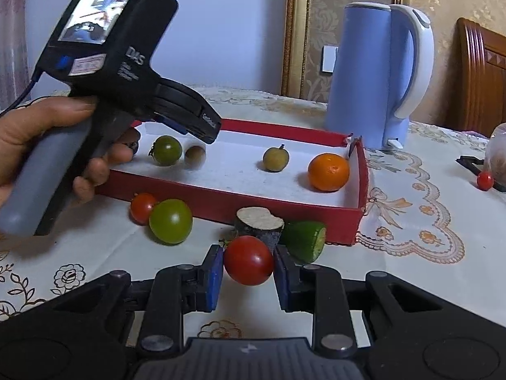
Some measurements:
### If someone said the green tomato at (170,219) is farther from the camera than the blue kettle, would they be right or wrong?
wrong

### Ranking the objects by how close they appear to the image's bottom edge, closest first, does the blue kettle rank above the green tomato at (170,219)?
no

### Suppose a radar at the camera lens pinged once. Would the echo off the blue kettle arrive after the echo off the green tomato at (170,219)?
yes

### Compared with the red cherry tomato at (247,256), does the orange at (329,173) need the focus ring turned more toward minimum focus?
no

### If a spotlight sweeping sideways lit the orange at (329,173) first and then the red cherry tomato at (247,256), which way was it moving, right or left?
left

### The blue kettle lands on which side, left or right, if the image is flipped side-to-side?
left

